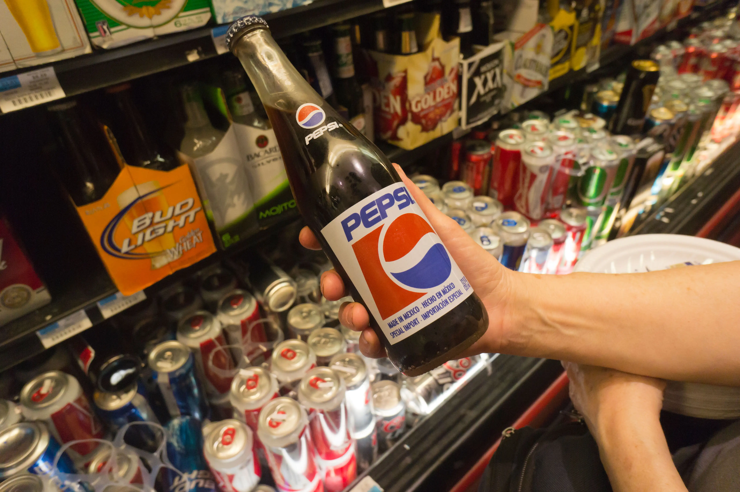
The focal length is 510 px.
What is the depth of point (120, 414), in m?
0.500
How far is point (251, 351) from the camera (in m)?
0.599
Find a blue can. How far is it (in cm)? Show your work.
Pixel: (177, 380)
Edges: (161, 342), (199, 419)
Span in pixels = sqrt((199 - 161)^2 + (419 - 342)^2) = 86 px
Real span: about 8.8 cm
Depth = focal length * real span / span in pixels = 510 * 8.8 / 86 = 52.2 cm
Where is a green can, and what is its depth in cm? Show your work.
Pixel: (598, 176)
Edges: (587, 205), (610, 146)
Span in pixels = sqrt((610 - 587)^2 + (205 - 146)^2) = 63 px
Real span: about 10.0 cm
Depth = focal length * real span / span in pixels = 510 * 10.0 / 63 = 81.0 cm
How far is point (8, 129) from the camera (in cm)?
50.5
